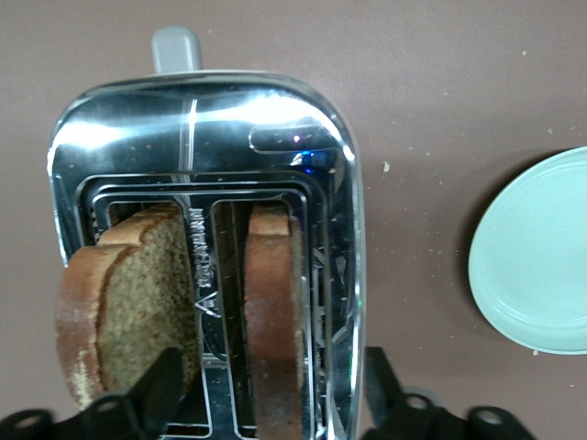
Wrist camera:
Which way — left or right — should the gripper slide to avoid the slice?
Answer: right
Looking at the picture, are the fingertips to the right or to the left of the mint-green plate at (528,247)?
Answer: left
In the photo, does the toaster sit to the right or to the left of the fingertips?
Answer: left
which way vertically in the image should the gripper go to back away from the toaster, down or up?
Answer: down
